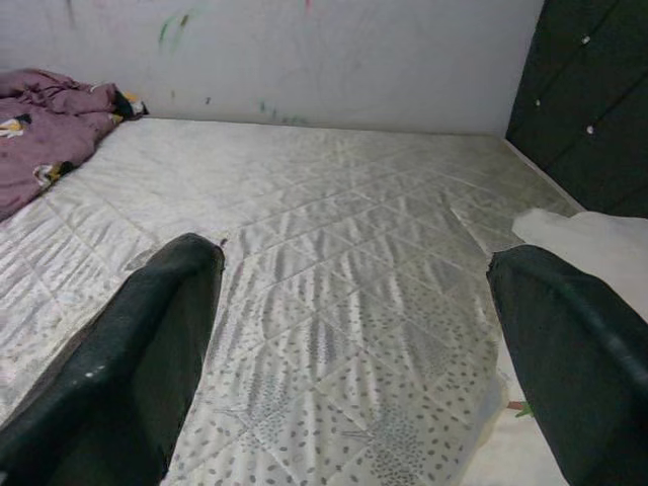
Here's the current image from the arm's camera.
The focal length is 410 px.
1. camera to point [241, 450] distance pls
44.6cm.
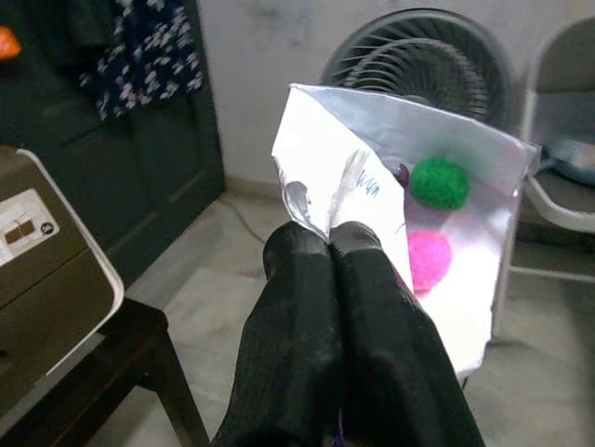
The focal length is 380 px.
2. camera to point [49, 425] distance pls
41.8cm.
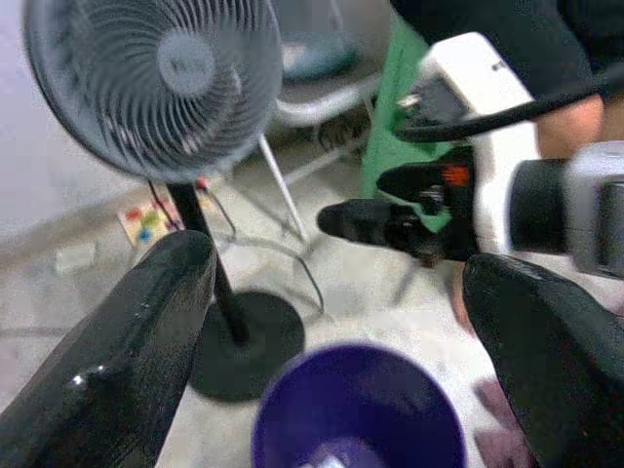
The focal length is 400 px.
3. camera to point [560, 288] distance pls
7.3cm.
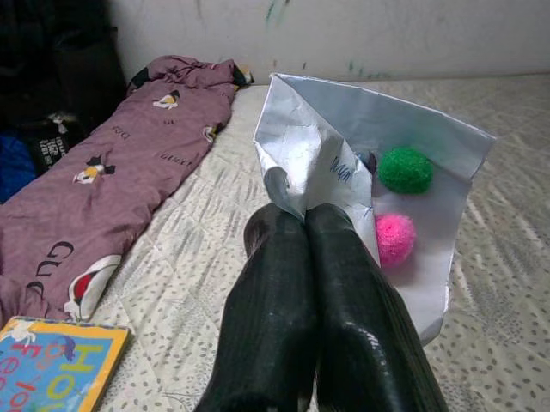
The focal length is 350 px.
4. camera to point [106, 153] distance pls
96.9cm.
